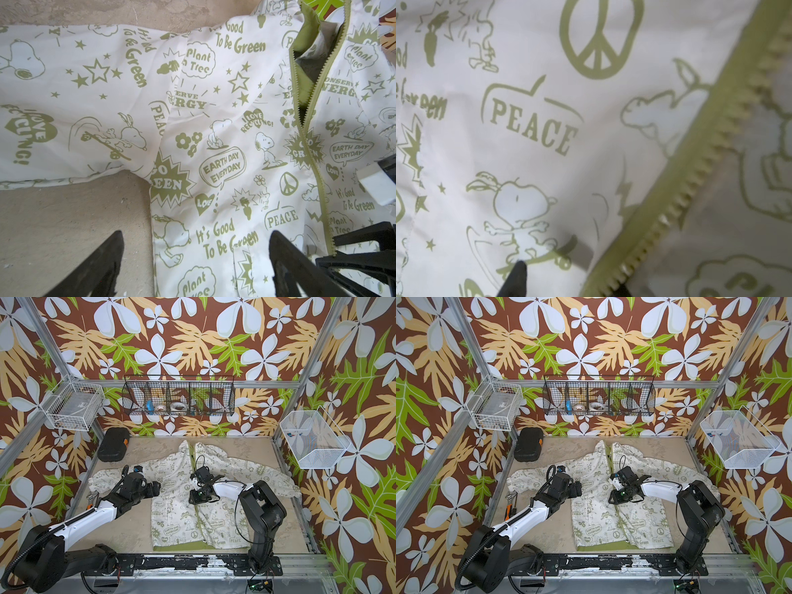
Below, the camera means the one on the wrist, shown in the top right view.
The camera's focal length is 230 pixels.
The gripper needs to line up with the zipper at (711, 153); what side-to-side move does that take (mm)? In the left-right direction, the zipper at (711, 153) is displaced from the claw by 45 mm to the right.
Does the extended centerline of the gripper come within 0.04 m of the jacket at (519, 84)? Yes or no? no
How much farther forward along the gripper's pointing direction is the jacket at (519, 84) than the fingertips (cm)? In the gripper's forward direction, the gap from the tips to the jacket at (519, 84) measures 3.5 cm.
